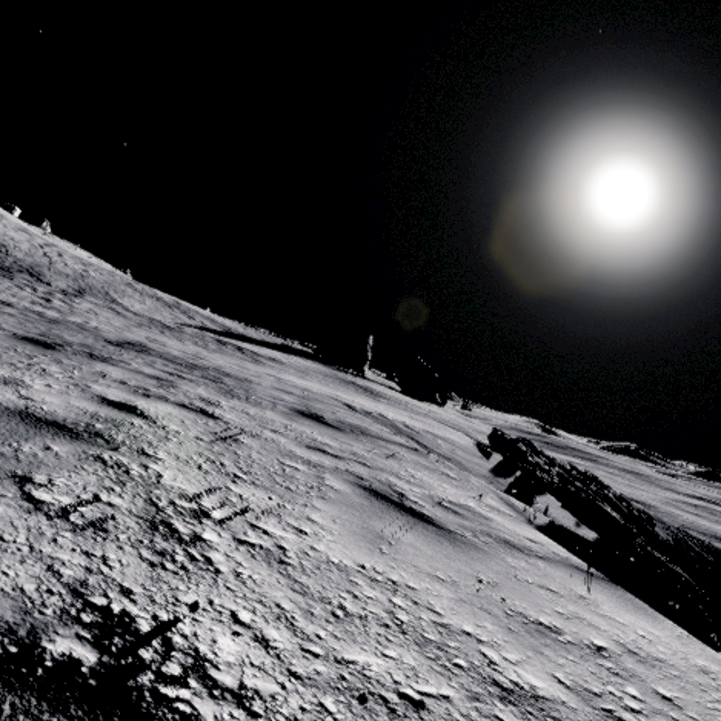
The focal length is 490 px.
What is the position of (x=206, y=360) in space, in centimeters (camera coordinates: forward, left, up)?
(1581, 496, 0)

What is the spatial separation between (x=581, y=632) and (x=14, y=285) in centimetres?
2668

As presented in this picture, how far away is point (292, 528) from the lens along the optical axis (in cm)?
263

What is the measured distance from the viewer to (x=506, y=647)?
2.18 meters

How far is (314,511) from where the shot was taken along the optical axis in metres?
3.10

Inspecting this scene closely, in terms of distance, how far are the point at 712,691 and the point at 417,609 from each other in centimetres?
161

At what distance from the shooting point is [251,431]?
4875mm

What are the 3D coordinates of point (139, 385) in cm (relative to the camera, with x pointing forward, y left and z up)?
(553, 250, -28)

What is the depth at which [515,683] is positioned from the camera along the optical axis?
189cm

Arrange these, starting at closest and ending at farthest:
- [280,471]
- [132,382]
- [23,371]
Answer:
[280,471], [23,371], [132,382]

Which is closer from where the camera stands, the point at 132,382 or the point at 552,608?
the point at 552,608

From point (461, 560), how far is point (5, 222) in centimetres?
6810

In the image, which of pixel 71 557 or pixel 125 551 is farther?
pixel 125 551

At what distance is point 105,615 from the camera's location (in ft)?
4.29

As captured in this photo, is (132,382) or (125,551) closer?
(125,551)

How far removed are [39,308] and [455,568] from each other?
1880 centimetres

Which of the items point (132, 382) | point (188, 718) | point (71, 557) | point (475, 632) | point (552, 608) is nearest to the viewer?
point (188, 718)

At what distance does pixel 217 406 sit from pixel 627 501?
39.1m

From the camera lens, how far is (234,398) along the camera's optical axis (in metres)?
7.27

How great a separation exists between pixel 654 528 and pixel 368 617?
43.2 meters

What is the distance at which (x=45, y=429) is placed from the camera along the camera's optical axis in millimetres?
2716

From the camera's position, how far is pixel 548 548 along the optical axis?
4.32m

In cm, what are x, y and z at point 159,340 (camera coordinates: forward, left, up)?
(1885, 776, 77)
